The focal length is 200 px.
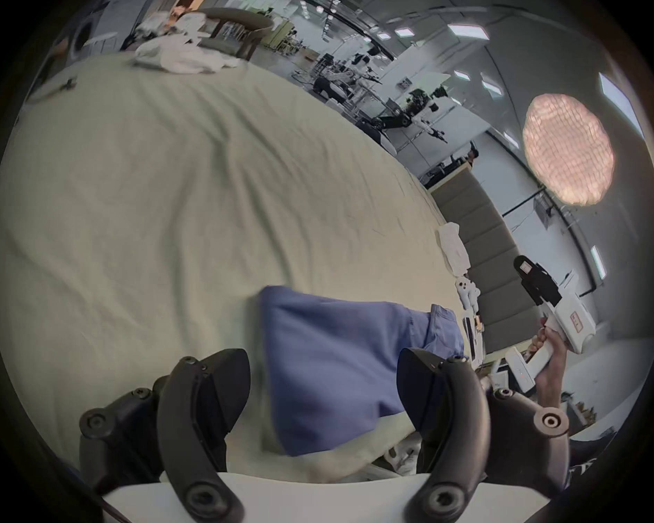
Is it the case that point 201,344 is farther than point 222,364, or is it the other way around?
point 201,344

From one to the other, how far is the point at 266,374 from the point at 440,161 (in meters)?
3.236

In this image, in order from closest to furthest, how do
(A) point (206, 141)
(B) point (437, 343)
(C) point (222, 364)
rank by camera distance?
(C) point (222, 364)
(A) point (206, 141)
(B) point (437, 343)

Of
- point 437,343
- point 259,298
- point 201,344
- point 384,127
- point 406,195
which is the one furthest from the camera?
point 384,127

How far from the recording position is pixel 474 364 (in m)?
0.529

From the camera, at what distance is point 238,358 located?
0.296ft

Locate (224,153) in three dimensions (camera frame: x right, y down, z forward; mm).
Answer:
(-138, -147, 218)

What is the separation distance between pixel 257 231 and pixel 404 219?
478 millimetres

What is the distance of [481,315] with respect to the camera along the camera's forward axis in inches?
32.26

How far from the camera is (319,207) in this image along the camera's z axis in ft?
0.974

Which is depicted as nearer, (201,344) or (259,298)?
(201,344)

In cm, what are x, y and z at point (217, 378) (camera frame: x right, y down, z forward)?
(-4.7, 5.0, 6.6)

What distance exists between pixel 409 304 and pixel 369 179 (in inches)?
13.87

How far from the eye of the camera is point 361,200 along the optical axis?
0.411 meters

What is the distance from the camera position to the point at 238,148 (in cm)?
24.0

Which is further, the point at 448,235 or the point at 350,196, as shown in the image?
the point at 448,235

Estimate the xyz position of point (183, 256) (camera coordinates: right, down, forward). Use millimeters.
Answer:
(-123, -4, 140)

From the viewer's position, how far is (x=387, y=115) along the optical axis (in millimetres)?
2191

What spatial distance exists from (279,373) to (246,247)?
0.121 metres

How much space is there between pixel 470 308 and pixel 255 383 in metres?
0.964

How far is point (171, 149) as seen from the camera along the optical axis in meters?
0.165

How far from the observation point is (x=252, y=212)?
209mm

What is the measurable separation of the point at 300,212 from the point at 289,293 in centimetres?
12.6
